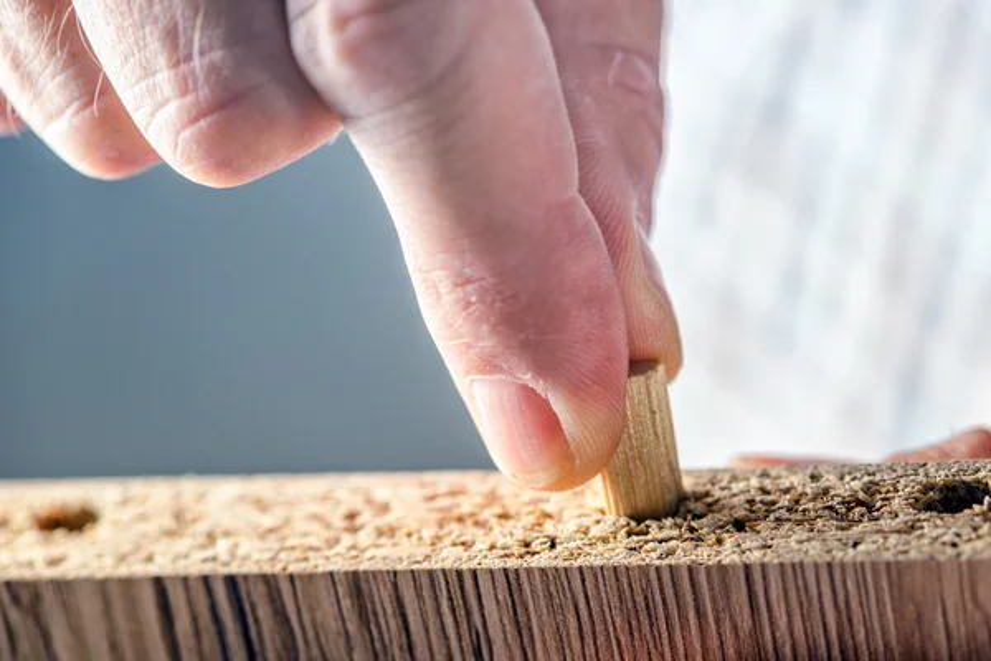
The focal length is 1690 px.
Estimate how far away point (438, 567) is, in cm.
17.4
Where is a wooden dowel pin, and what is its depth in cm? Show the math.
Location: (644, 451)
Edges: (641, 519), (649, 362)
Size in the image = √((649 - 641)² + (519 - 362)²) = 157 px
Real size ≈ 1.7 cm
Distance from the camera = focal length × real size / size in the image = 1690 × 1.7 / 157 = 18.3 cm
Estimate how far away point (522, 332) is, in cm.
17.1
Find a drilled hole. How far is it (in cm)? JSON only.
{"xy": [66, 519], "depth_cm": 22.9}
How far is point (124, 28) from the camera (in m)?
0.172
